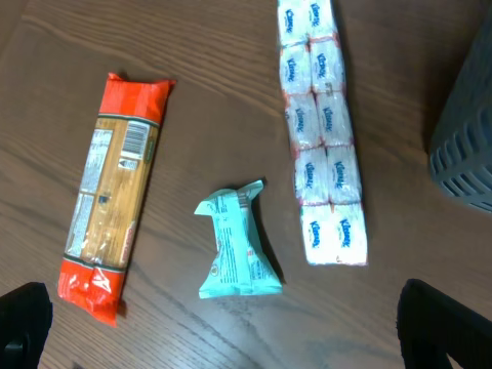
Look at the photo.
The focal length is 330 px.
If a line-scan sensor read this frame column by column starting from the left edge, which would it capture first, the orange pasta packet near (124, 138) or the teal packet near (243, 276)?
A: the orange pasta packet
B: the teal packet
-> A
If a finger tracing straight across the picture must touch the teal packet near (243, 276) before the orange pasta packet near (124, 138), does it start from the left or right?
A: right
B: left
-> A
